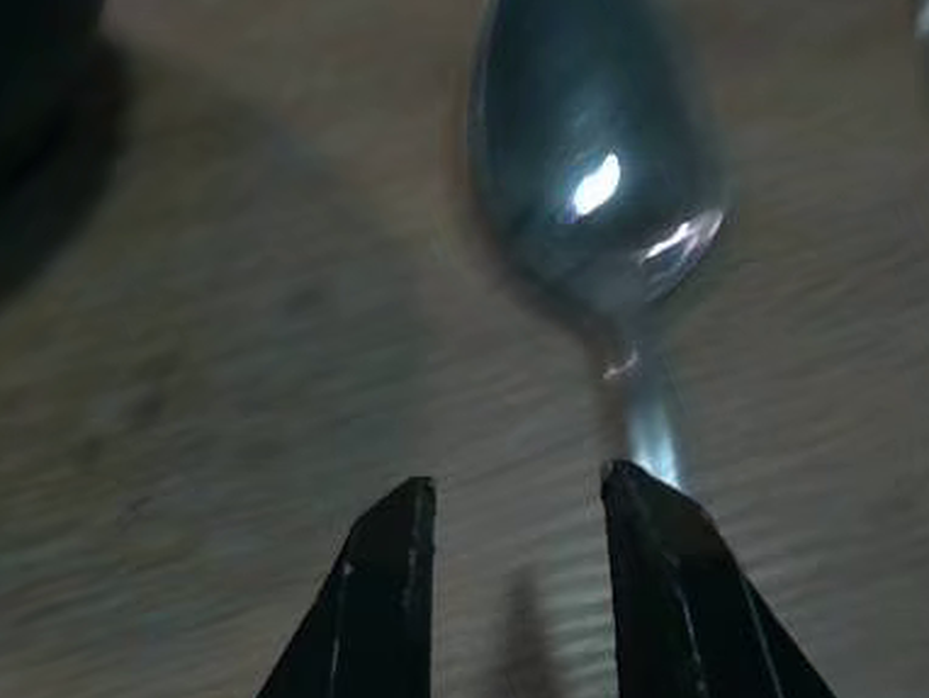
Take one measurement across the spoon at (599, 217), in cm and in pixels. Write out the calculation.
Real span: about 3.9 cm
Opposite edges: (507, 260), (717, 164)
Span in pixels = sqrt((717 - 507)^2 + (260 - 164)^2) = 231 px
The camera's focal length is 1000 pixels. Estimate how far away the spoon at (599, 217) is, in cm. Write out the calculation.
Depth = focal length * real span / span in pixels = 1000 * 3.9 / 231 = 16.9 cm
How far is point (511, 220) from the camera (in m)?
0.160
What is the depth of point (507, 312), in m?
0.157
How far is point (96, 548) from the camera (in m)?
0.151
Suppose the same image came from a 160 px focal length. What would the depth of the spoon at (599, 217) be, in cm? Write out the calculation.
Depth = focal length * real span / span in pixels = 160 * 3.9 / 231 = 2.7 cm
